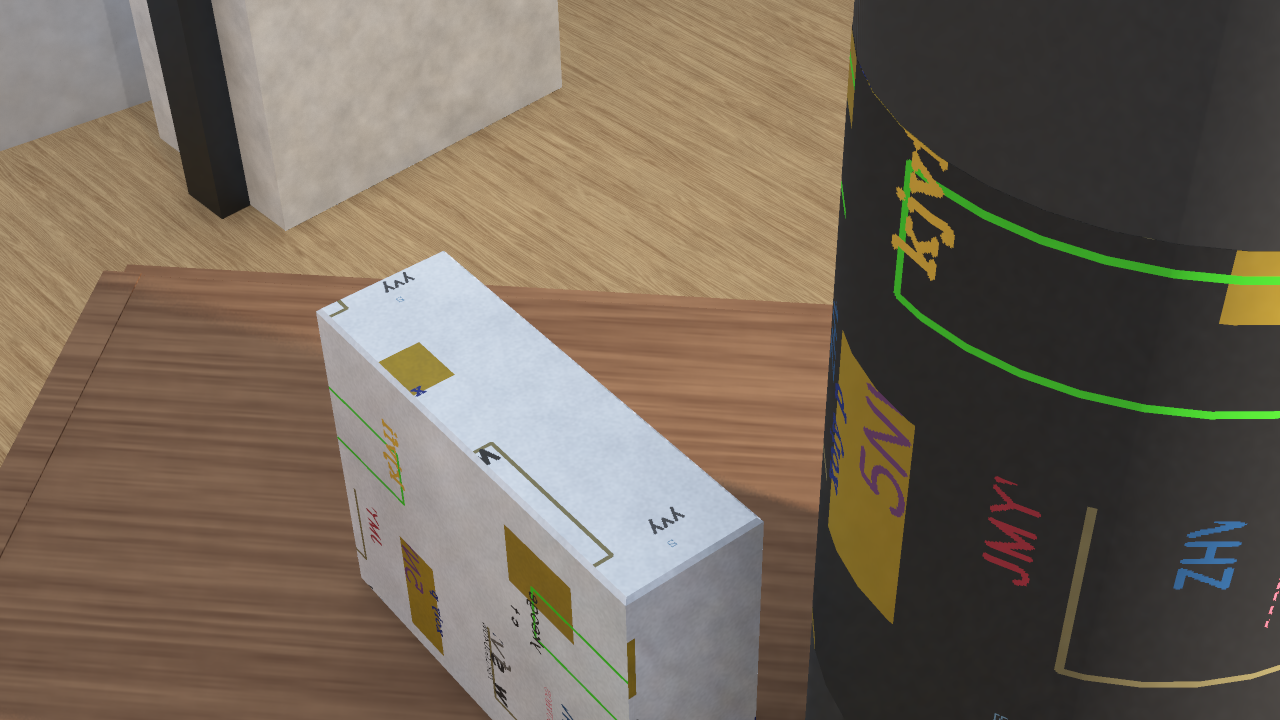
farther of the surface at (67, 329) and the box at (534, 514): the surface at (67, 329)
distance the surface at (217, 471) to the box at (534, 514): 13 centimeters
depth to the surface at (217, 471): 40 centimeters
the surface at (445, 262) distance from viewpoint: 34 centimeters
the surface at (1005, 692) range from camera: 26 centimeters
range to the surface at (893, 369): 25 centimeters
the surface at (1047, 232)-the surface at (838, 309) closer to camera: the surface at (1047, 232)
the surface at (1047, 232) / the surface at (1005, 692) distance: 8 centimeters
